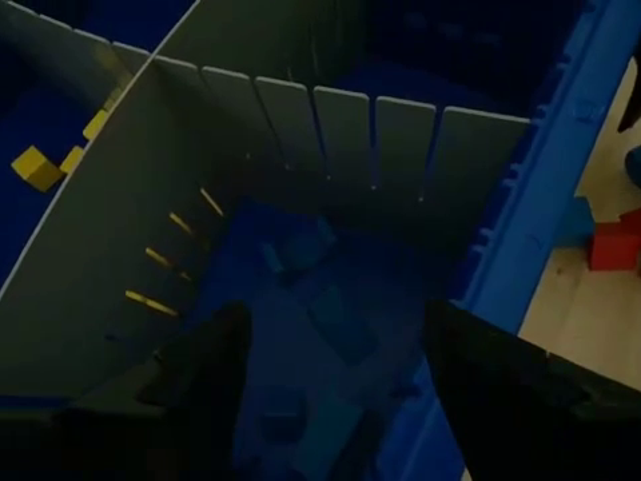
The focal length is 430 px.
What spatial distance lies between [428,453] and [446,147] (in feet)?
0.477

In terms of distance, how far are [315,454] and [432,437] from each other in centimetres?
19.0

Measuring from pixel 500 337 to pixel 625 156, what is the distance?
0.363 metres

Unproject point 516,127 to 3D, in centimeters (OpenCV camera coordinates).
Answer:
(8.4, -4.9, 19.0)

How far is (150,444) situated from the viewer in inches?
1.96

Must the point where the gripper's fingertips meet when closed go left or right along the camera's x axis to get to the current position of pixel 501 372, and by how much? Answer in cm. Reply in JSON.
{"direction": "right", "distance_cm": 2.6}

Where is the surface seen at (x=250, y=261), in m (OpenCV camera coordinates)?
(-0.062, 0.018, 0.379)

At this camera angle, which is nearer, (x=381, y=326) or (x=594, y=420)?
(x=594, y=420)

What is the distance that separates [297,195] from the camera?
1.134 ft

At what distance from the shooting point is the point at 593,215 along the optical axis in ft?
1.190

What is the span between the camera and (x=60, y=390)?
24.6 cm

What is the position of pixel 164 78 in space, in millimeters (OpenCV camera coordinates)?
(-91, -95, 248)

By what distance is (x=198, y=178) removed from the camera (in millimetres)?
322

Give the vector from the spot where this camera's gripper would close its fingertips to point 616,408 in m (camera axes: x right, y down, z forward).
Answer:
(0.035, 0.003, -0.050)

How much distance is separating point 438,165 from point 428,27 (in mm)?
205

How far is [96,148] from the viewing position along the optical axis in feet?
0.741

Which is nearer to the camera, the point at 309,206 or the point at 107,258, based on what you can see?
the point at 107,258

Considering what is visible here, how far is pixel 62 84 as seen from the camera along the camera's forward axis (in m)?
0.429

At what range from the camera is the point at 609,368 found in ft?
1.039

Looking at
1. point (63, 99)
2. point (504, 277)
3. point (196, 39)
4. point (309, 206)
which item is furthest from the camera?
point (63, 99)

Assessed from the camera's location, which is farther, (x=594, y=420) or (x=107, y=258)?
(x=107, y=258)

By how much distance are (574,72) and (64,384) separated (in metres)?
0.310

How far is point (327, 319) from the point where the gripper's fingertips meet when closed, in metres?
0.246

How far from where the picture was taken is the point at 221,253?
15.14 inches

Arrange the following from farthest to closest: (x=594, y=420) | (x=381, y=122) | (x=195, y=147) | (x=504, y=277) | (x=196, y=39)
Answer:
1. (x=195, y=147)
2. (x=196, y=39)
3. (x=381, y=122)
4. (x=504, y=277)
5. (x=594, y=420)

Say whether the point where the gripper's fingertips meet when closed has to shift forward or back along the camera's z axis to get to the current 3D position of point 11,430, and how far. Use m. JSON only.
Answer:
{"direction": "back", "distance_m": 0.077}

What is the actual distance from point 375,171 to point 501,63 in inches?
7.39
